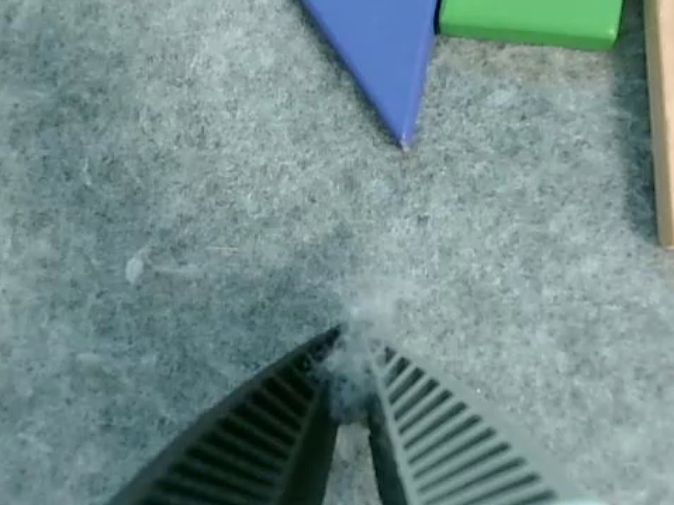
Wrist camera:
### Compare the depth of the blue triangle at pixel (380, 6) and point (215, 428). Which is farther?
blue triangle at pixel (380, 6)

### Compare the depth of point (85, 125) and point (493, 307). Which is farther?
point (85, 125)

### Compare the depth of point (647, 342) and point (248, 241). Which is farther?
point (248, 241)

### Compare the depth of point (104, 131) and point (618, 411). Which is farther?
point (104, 131)

### Kindly provide the distance between the blue triangle at pixel (380, 6) and point (647, 342). Report lengths in inches. Number only.
3.4

### Report the point-to-point distance between point (493, 307) and point (104, 131). Report lengths in inches. Number only.
3.9

